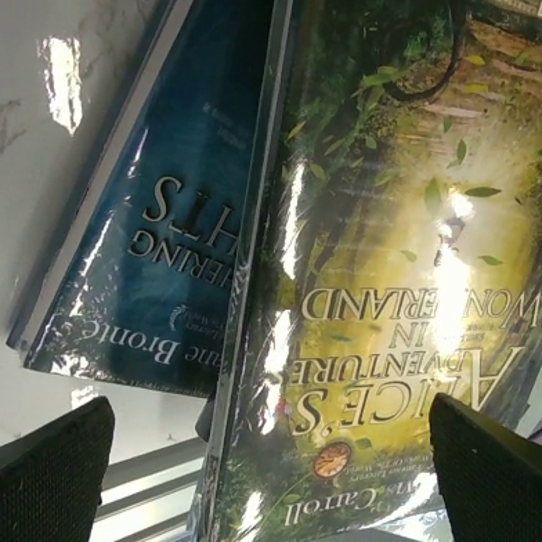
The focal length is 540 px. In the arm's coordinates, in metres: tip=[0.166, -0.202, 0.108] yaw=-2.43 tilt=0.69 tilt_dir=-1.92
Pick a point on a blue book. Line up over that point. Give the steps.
Blue book: at (130, 311)
Going straight down, the gripper lands at: (147, 296)
Offset right in the picture ≈ -0.007 m
Offset up in the picture ≈ -0.005 m
Picture right, in the arm's axes = (cos(yaw), sin(yaw)) = (cos(-2.43), sin(-2.43)) = (-0.757, -0.653)
Picture up, in the arm's axes = (-sin(yaw), cos(yaw)) = (0.653, -0.757)
Move = offset right · picture right + offset up · picture up = -0.007 · (-0.757, -0.653) + (-0.005) · (0.653, -0.757) = (0.002, 0.008) m
New position = tip + move = (0.166, -0.202) + (0.002, 0.008) = (0.168, -0.194) m
Distance to move = √(0.002² + 0.008²) = 0.008 m
Lined up to begin with (within 0.02 m)? 0.008 < 0.02, so yes
